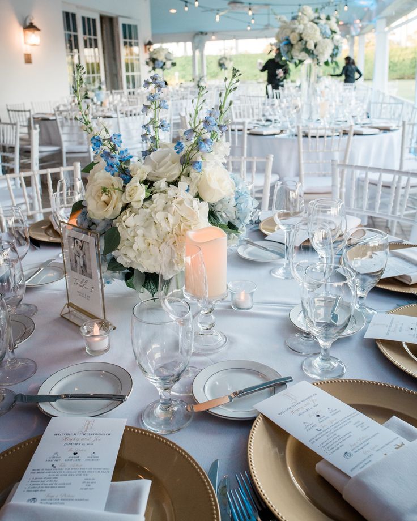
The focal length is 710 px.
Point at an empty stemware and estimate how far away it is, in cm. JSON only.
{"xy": [162, 357], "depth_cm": 92.4}
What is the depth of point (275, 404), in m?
0.937
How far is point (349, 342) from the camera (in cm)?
111.9
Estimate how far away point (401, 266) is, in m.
1.346
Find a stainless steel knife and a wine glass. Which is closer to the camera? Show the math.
Stainless steel knife: at (236, 395), depth: about 96.3 cm
Wine glass: at (187, 289), depth: about 108.6 cm
Compare the depths: 96.3 < 108.6
Closer: stainless steel knife
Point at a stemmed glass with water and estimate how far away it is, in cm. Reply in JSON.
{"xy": [286, 217], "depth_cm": 145.4}
